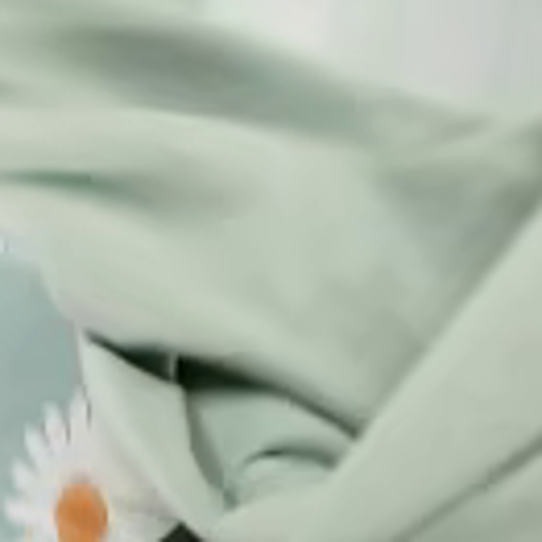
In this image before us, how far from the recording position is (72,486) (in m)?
0.521

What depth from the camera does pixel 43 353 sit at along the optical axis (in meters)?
0.549

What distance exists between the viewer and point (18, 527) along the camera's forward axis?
0.540 metres

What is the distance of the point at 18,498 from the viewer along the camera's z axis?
543 millimetres
